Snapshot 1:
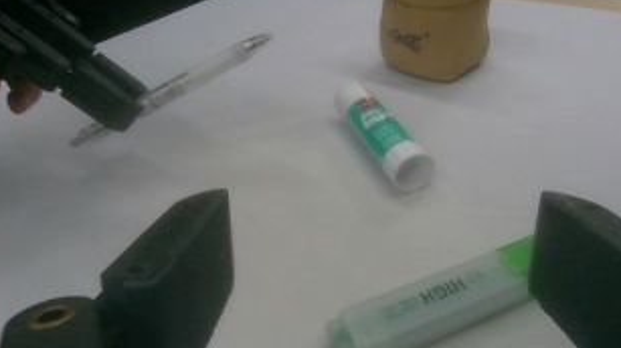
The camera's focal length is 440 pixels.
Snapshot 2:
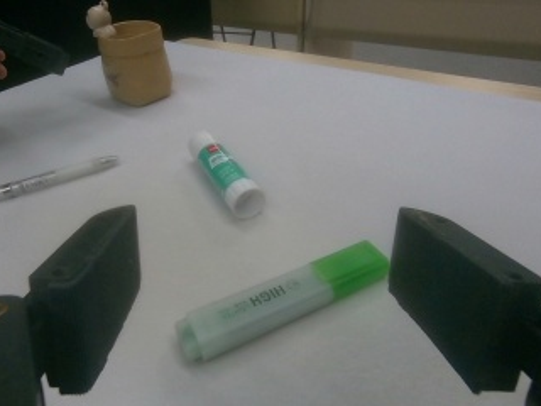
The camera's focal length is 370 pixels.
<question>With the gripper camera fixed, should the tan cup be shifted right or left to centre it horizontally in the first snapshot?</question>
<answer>left</answer>
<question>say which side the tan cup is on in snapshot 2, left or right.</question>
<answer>left</answer>
